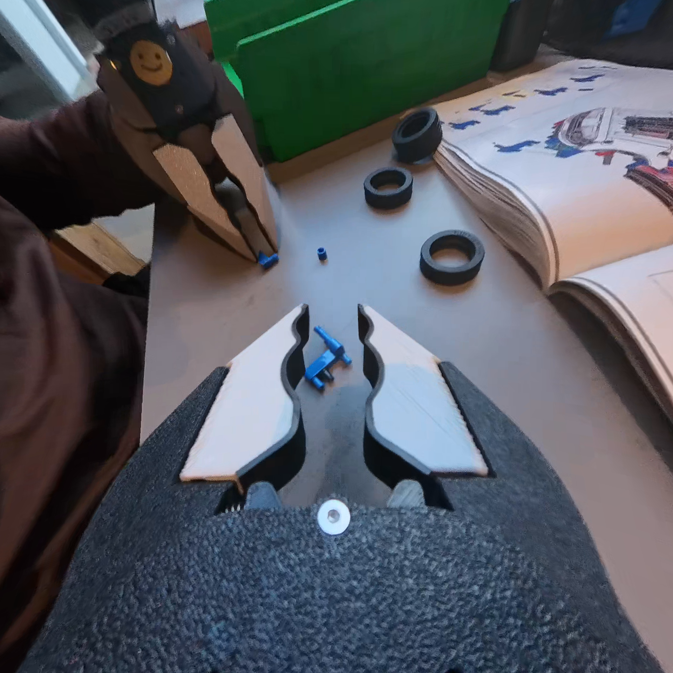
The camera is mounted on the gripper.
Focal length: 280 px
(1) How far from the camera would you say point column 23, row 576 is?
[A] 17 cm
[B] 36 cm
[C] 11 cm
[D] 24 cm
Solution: [A]
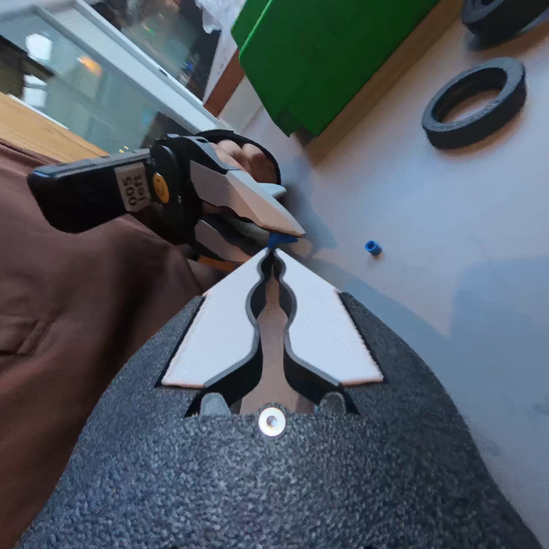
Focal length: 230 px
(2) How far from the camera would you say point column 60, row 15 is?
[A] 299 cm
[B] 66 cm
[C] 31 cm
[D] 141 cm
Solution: [A]
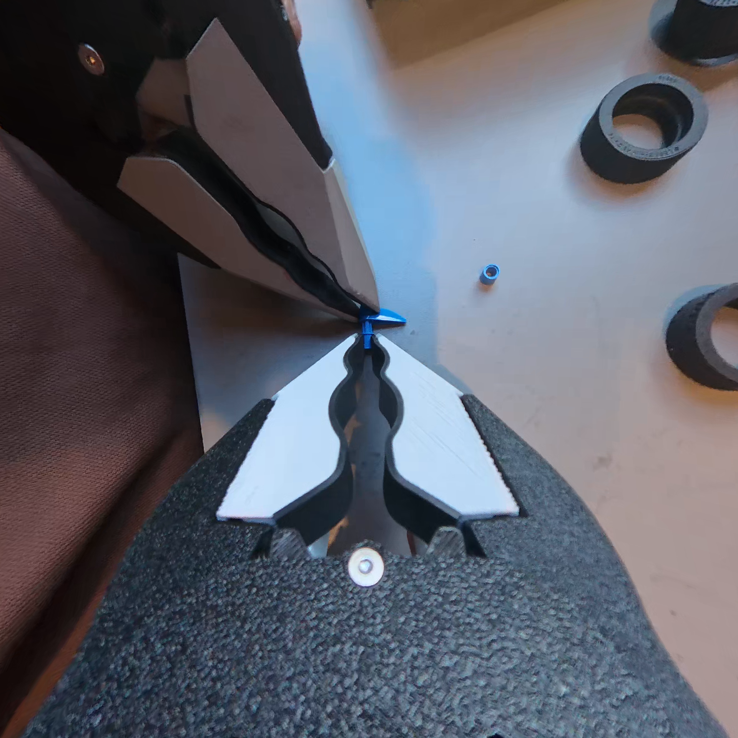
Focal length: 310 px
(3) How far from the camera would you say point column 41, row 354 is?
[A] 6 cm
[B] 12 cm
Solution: [B]
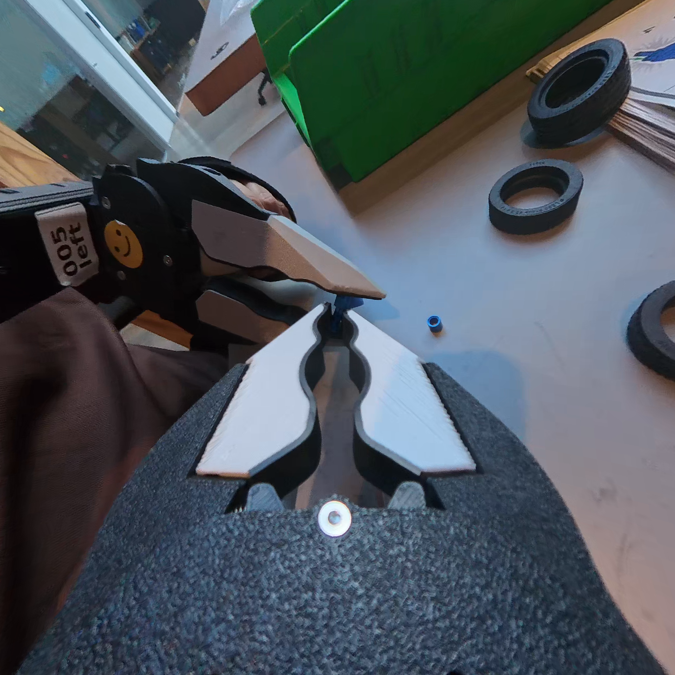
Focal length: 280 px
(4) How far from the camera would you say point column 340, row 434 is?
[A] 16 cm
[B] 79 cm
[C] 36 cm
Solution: [A]
